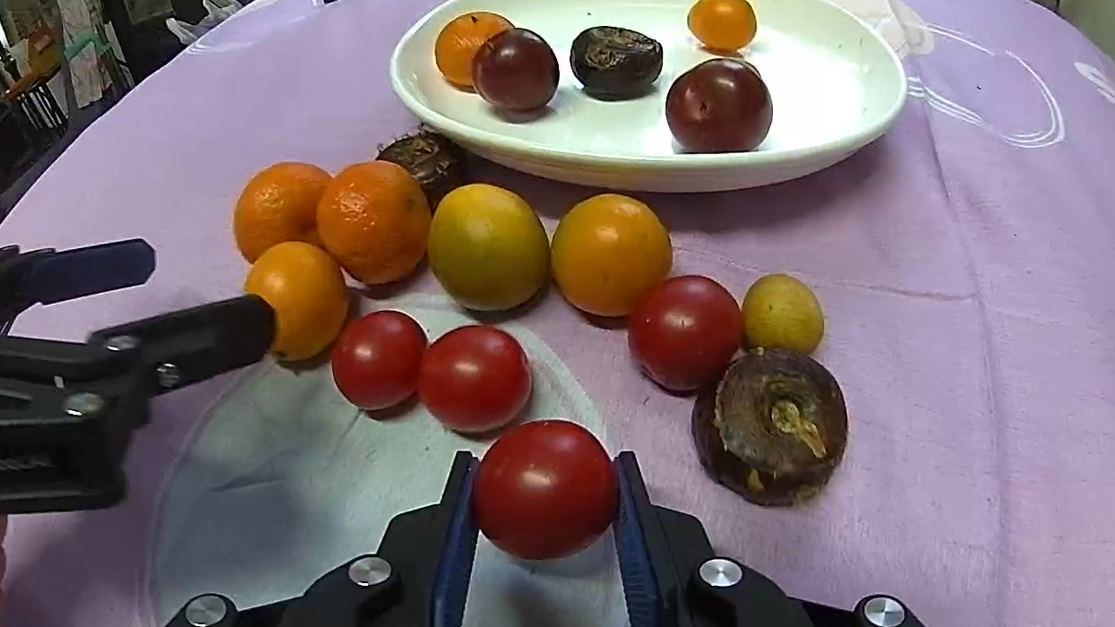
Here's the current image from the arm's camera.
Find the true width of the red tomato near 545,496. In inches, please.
It measures about 1.1 in.

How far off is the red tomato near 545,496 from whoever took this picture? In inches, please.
Roughly 4.0 in.

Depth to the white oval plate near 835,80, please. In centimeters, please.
23.8 cm.

